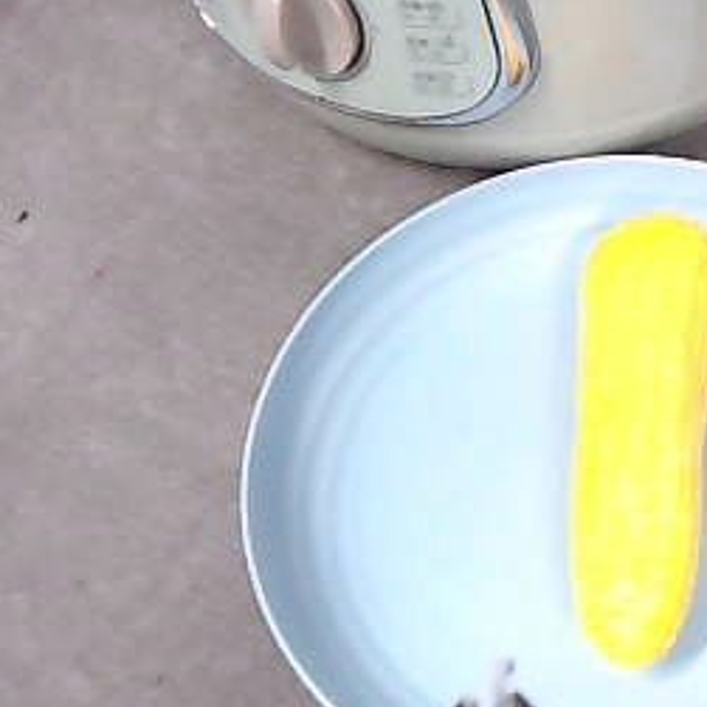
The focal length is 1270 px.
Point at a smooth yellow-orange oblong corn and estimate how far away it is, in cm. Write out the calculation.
Pixel: (657, 277)
Endpoints: (576, 437), (703, 443)
Size in pixels = √((703 − 576)² + (443 − 437)²) = 127 px
Real size ≈ 3.3 cm
Depth = focal length × real size ÷ size in pixels = 1270 × 3.3 ÷ 127 = 33.0 cm
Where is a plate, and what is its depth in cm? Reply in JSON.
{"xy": [412, 412], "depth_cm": 37.7}
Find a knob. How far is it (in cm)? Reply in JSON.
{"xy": [308, 26], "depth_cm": 34.4}
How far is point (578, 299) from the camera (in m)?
0.384
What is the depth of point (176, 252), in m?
0.430
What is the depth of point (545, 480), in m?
0.361
